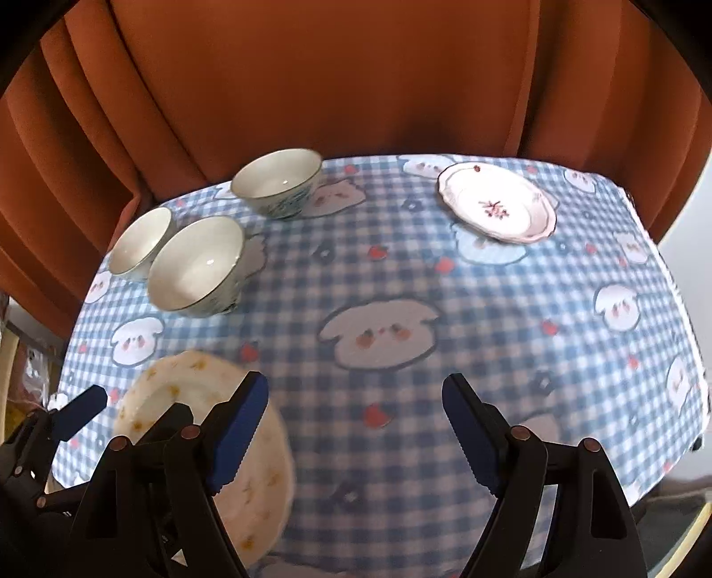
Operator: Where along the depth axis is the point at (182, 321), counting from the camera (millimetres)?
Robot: 292mm
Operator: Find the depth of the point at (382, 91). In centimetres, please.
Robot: 31.7cm
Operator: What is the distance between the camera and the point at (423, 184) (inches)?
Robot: 15.0in
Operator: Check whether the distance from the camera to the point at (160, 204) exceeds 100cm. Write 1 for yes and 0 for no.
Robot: 0
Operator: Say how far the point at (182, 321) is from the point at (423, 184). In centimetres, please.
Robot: 38.9cm
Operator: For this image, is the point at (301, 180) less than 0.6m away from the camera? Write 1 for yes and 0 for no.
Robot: 1
